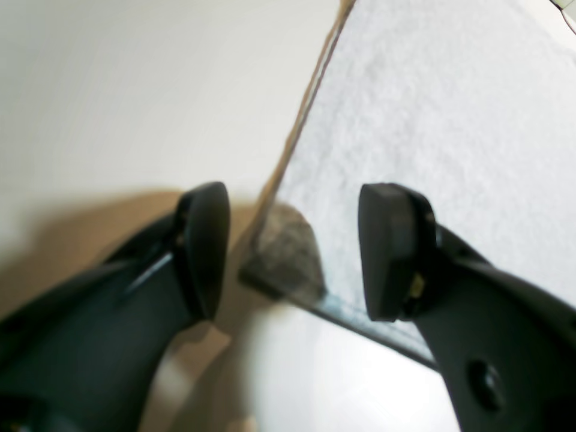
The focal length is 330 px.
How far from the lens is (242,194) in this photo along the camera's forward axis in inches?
5.02

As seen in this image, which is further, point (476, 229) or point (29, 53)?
point (476, 229)

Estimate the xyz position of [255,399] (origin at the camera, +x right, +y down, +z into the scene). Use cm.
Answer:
(-1.0, 5.8, 10.3)

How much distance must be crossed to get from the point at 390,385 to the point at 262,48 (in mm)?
161

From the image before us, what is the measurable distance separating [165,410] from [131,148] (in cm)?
8.6

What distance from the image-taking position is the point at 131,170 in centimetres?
11.5

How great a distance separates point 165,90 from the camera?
0.435 ft

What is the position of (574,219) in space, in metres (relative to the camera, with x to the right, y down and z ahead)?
(0.194, 0.002, 0.211)

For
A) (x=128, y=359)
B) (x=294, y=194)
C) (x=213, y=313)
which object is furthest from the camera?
(x=294, y=194)

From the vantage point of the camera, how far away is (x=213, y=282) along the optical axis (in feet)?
0.311

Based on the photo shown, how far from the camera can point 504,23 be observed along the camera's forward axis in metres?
0.283

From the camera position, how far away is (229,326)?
0.108 meters

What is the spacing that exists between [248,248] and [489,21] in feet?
0.990

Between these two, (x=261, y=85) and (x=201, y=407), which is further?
(x=261, y=85)

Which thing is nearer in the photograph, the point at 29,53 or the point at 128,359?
the point at 128,359

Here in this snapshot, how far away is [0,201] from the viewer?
0.320 ft

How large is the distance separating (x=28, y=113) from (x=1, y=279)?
5.5cm

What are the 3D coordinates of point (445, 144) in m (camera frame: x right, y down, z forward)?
(0.092, -0.042, 0.187)

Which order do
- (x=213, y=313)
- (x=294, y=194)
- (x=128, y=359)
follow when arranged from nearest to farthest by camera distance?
(x=128, y=359) < (x=213, y=313) < (x=294, y=194)

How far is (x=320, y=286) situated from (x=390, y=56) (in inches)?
6.03

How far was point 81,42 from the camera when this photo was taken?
12.6 centimetres

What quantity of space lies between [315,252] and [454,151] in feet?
0.384

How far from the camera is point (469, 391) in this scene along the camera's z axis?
2.71 inches
